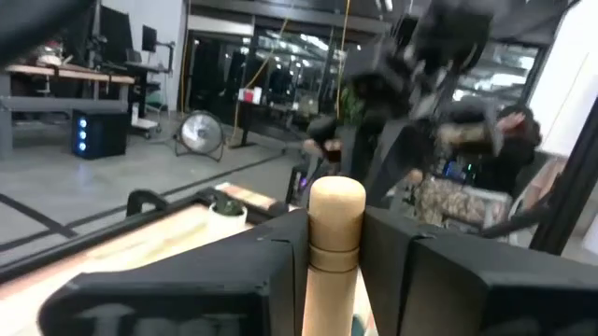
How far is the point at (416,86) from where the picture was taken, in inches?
10.7 inches

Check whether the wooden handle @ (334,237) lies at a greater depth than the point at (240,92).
no

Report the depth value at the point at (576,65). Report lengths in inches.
144.4 inches

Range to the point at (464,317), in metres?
0.045 metres

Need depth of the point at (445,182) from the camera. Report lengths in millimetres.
1891 millimetres

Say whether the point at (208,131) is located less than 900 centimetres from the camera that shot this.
yes

